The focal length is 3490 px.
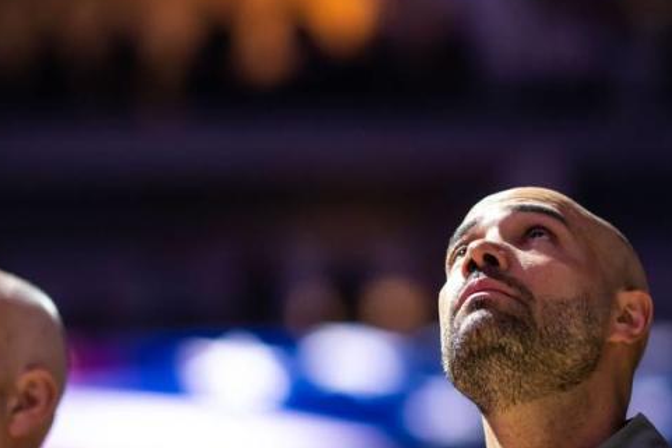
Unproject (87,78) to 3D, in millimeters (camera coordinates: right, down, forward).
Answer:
(-840, -491, 11820)

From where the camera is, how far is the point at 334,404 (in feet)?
32.7

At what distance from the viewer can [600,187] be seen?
42.1ft

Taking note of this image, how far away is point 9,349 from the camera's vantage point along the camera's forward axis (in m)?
5.52

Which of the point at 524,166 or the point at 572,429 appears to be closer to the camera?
the point at 572,429

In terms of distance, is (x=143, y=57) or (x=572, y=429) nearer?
(x=572, y=429)

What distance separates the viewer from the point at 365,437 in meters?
9.84

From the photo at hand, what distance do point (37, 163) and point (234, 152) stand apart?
81cm

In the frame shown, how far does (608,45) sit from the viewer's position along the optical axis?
1207 centimetres

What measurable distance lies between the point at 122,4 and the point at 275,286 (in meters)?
1.44

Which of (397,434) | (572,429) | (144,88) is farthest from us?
(144,88)

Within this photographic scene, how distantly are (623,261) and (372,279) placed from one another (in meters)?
7.02

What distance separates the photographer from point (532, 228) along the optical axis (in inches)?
185

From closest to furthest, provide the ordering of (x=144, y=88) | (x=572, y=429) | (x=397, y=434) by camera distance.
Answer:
(x=572, y=429), (x=397, y=434), (x=144, y=88)

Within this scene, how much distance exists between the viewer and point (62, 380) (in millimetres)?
5661

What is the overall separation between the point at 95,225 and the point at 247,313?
3.96 feet

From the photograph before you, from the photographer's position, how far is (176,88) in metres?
11.7

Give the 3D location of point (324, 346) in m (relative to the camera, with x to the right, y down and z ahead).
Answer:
(-0.03, 0.36, 10.18)

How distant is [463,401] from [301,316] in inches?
72.0

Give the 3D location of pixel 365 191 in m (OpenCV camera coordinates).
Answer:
(0.11, -0.12, 12.73)

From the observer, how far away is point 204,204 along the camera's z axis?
42.0 ft

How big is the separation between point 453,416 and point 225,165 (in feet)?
7.63

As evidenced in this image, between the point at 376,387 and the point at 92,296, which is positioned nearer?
the point at 376,387
